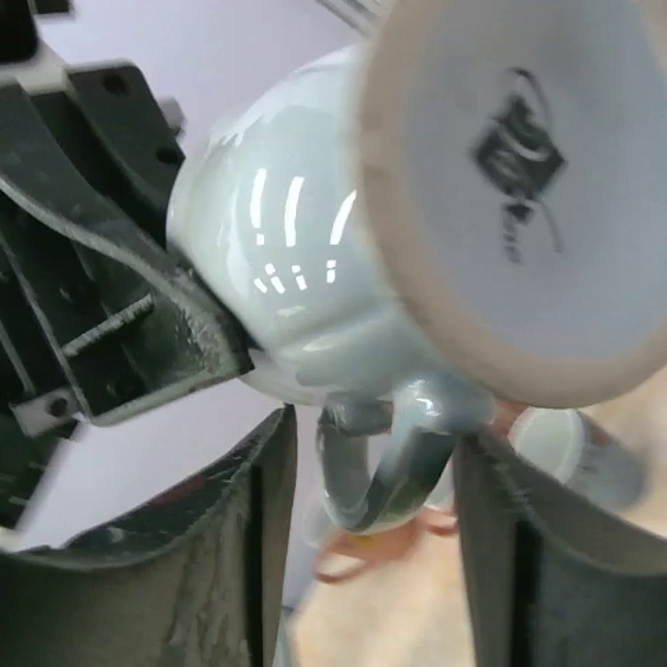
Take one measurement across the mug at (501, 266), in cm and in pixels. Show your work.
True size ≈ 5.9 cm
Opposite edges: (371, 42), (582, 404)
Apparent size = √((582 - 371)² + (404 - 42)²) = 419 px
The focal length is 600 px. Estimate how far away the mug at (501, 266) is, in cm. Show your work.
Depth = focal length × true size / apparent size = 600 × 5.9 / 419 = 8.4 cm
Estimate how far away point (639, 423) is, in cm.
47.5
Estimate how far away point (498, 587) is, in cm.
9.3
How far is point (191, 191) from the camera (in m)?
0.128
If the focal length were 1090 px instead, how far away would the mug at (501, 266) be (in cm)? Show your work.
Depth = focal length × true size / apparent size = 1090 × 5.9 / 419 = 15.3 cm
